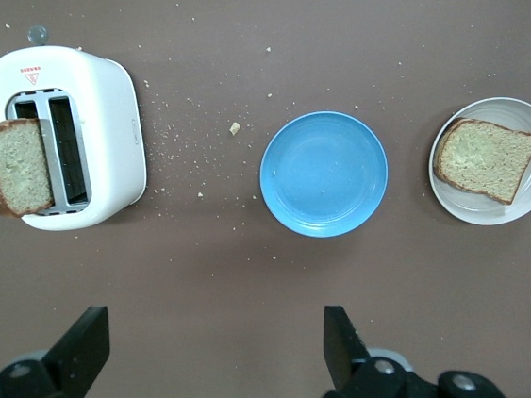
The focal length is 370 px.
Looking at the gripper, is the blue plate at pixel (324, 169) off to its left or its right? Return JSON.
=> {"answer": "right"}
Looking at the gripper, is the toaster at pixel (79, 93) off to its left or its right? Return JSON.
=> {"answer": "left"}
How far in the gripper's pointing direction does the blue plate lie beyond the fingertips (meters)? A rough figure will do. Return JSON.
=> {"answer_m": 0.42}
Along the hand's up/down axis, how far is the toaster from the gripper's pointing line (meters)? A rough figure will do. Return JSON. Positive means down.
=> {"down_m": -0.13}
